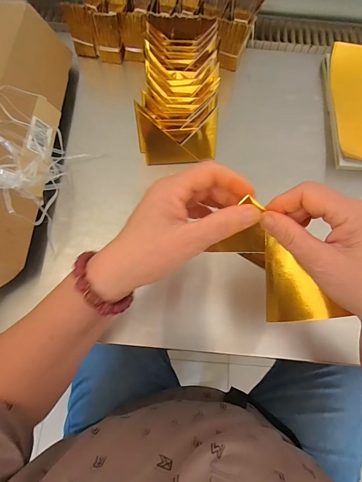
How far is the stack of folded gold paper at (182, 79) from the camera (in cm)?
43.2
